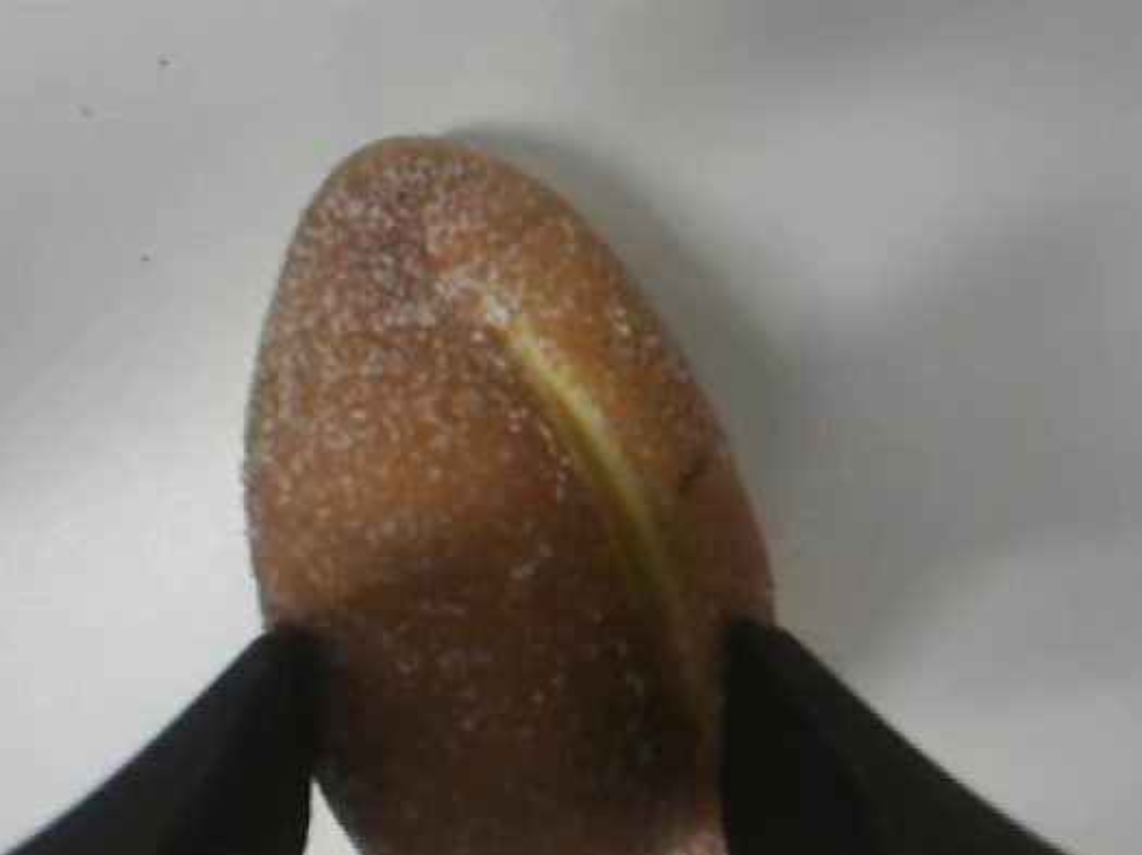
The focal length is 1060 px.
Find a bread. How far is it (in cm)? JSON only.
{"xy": [503, 547], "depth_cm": 11.1}
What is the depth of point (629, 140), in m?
0.164
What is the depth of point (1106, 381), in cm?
16.4
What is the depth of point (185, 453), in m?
0.182
